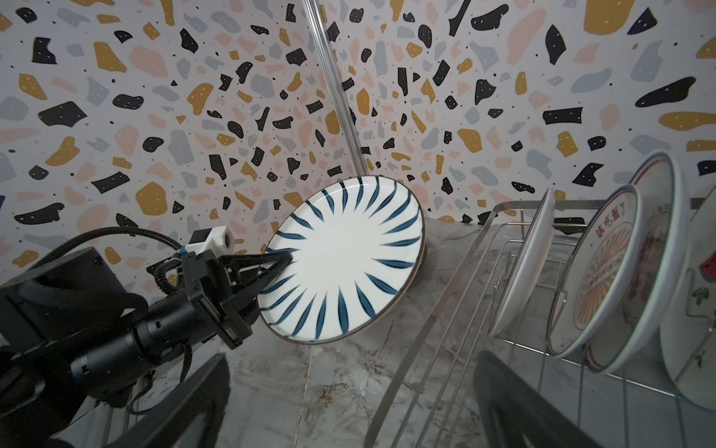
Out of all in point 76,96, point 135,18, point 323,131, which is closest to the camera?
point 76,96

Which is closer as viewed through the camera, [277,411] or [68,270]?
[68,270]

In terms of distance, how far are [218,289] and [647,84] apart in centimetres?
60.0

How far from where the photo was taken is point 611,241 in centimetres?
25.8

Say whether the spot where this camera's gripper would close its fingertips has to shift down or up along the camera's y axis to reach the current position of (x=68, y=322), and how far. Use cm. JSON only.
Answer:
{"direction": "down", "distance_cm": 2.5}

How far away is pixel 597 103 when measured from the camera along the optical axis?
1.266ft

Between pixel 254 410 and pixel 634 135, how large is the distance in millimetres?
682

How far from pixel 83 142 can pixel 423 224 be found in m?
0.644

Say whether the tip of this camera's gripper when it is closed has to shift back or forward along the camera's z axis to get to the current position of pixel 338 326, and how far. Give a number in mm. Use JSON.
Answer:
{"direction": "forward", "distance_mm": 126}

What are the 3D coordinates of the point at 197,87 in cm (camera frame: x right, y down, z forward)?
(-35.6, -29.0, 57.4)

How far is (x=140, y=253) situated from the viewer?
53.4 centimetres

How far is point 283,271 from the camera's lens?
30.2 centimetres

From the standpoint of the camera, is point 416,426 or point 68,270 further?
point 416,426

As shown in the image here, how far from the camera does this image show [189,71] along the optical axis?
562 millimetres

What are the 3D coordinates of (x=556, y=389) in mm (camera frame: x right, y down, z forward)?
(222, 170, 271)

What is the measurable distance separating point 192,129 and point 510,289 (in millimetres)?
670

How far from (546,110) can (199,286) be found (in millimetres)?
574

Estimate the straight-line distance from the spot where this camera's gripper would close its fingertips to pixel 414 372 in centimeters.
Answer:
29.5

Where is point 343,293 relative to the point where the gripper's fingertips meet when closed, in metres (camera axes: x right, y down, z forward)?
(-0.008, 0.014, 0.146)

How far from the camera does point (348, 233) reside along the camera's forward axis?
0.288 metres

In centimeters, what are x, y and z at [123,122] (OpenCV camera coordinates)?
(-46.3, -18.8, 50.6)

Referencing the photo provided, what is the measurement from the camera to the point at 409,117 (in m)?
0.638

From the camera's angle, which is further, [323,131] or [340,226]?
[323,131]

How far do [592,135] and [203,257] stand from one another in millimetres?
589

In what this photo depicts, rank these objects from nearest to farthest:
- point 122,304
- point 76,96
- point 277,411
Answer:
point 122,304, point 277,411, point 76,96

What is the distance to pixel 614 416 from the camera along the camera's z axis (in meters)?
0.238

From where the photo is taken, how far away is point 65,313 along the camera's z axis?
20.0 centimetres
